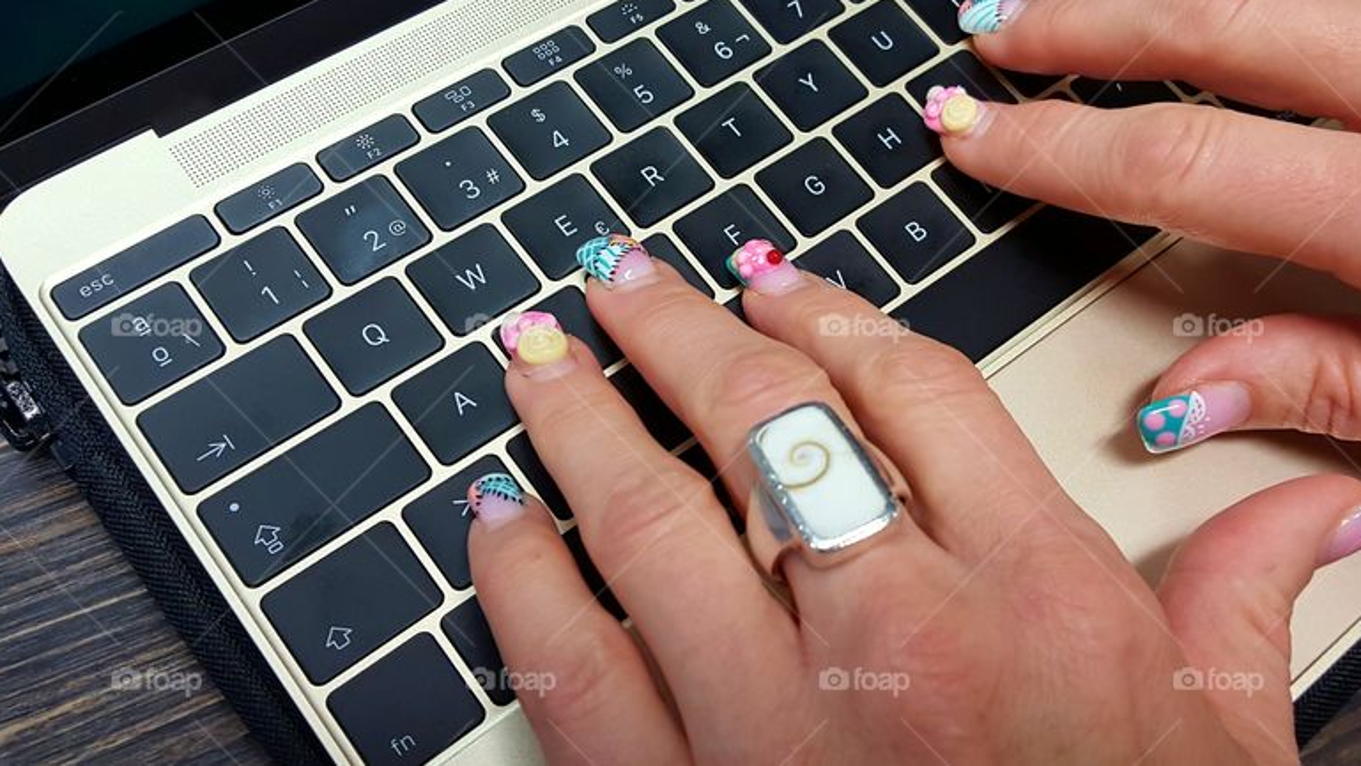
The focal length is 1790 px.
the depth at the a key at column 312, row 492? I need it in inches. 10.2 inches.
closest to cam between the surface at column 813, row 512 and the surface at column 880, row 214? The surface at column 813, row 512.
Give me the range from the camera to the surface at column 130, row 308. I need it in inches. 10.4 inches.
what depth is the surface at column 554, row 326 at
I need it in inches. 10.7 inches.
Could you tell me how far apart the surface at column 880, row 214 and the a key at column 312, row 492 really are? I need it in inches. 3.9 inches.
